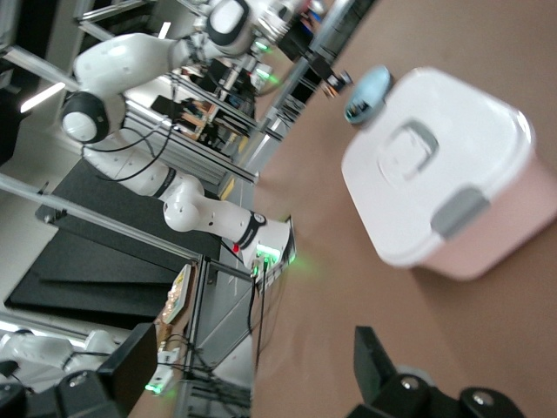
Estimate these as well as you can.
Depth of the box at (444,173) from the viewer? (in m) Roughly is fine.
0.43
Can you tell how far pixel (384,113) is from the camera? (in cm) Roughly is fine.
62
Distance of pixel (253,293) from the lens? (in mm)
1036
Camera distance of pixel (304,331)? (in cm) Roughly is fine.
81
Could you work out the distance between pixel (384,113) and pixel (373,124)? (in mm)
27
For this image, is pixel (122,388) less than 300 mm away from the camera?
Yes
